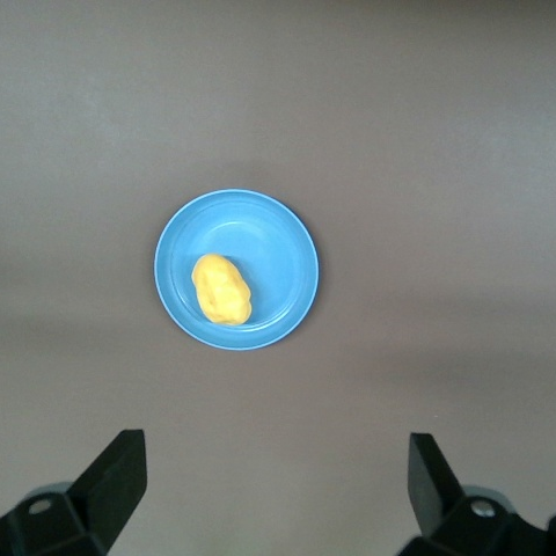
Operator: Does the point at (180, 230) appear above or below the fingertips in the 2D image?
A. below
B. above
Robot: B
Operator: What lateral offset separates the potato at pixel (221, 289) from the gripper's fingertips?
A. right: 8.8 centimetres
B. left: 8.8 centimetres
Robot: B
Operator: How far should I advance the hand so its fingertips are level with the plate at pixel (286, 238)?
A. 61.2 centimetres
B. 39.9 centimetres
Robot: B
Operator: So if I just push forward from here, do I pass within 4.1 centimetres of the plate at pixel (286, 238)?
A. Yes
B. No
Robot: B
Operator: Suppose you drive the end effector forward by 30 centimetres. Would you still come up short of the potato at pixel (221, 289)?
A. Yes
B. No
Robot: A
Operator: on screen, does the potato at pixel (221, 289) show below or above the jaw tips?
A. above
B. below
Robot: A
